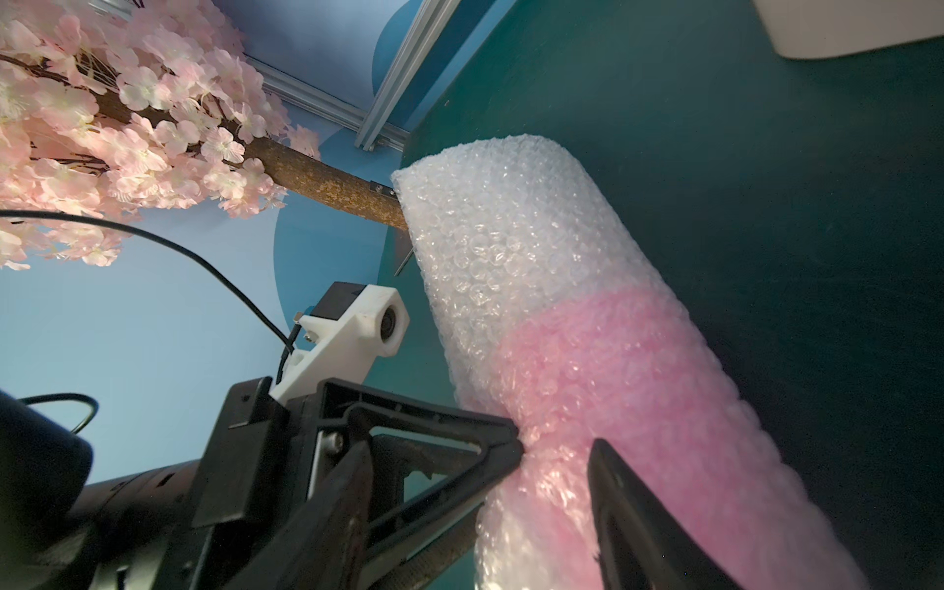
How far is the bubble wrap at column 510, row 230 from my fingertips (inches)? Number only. 3.9
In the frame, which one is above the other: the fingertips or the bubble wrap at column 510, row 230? the bubble wrap at column 510, row 230
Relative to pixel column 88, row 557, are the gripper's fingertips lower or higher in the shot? higher
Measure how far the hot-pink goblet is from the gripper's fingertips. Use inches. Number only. 2.1
